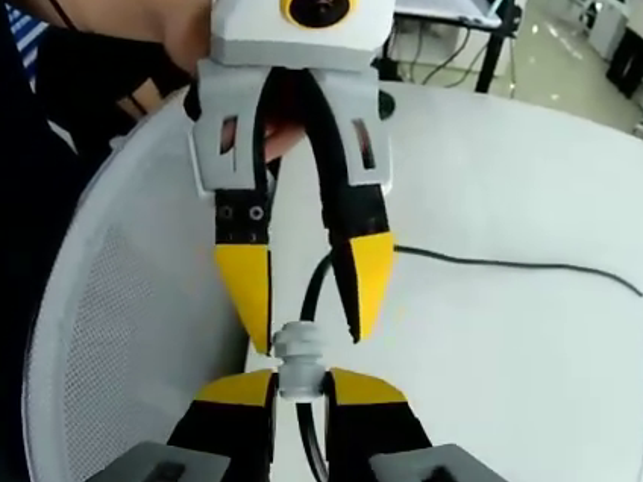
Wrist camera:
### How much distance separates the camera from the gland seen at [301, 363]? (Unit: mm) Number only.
116

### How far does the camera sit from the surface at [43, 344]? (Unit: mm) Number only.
156

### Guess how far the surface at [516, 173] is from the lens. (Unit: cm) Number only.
41.1

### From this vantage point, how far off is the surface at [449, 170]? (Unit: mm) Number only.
412

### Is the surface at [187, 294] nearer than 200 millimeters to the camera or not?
nope

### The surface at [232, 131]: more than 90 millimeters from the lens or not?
yep

